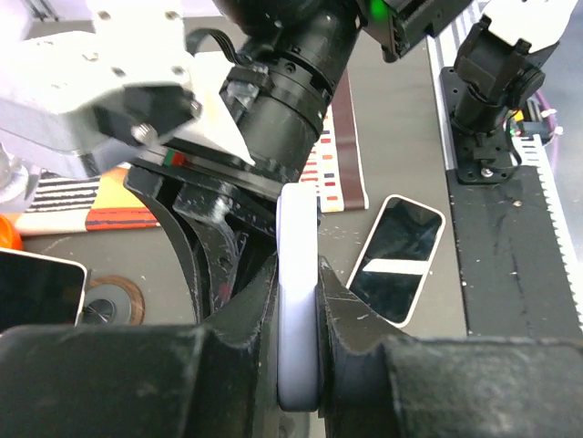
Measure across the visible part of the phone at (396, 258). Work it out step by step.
Physical span ≈ 7.8 cm
Edge pixels: (364, 244), (428, 273)
Apparent span = √((428 − 364)² + (273 − 244)²) = 70 px
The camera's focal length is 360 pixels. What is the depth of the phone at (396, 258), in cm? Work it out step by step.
Distance = focal length × physical span / apparent span = 360 × 7.8 / 70 = 40.1 cm
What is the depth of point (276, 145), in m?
0.167
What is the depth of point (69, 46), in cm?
10.5
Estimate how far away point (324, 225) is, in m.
0.442
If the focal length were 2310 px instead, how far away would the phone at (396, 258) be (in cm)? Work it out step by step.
Distance = focal length × physical span / apparent span = 2310 × 7.8 / 70 = 257.4 cm
